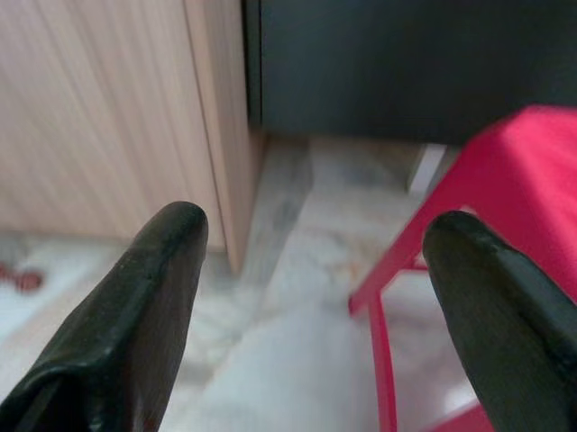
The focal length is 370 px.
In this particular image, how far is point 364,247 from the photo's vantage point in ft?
2.410

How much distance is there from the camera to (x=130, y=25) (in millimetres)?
320

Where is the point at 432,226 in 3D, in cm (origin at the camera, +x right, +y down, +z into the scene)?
(3.9, 0.3, 10.1)

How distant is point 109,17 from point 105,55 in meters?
0.039

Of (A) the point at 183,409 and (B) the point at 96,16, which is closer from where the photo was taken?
(B) the point at 96,16

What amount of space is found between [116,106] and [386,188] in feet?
1.982

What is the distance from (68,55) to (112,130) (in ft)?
0.297

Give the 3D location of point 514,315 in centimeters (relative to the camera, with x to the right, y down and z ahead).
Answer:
(4.0, 1.8, 6.5)

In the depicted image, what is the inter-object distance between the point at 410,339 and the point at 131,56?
0.574 meters

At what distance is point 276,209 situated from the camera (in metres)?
0.785

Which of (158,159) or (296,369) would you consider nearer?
(158,159)

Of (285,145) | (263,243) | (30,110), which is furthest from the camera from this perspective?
(285,145)

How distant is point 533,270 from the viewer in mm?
70

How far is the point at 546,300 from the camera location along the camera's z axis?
63 mm

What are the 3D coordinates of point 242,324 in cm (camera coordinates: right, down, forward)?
(-8.3, 18.6, 61.8)

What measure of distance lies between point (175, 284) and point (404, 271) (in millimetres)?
432

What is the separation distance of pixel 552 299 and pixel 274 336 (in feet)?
1.910

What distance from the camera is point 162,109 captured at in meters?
0.388

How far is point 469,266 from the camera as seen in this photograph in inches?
3.12

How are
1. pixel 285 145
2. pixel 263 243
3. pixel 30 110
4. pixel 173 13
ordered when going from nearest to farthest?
pixel 173 13 < pixel 30 110 < pixel 263 243 < pixel 285 145

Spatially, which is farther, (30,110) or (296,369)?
(296,369)

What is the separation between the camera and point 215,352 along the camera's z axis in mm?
587

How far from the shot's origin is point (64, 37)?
334mm
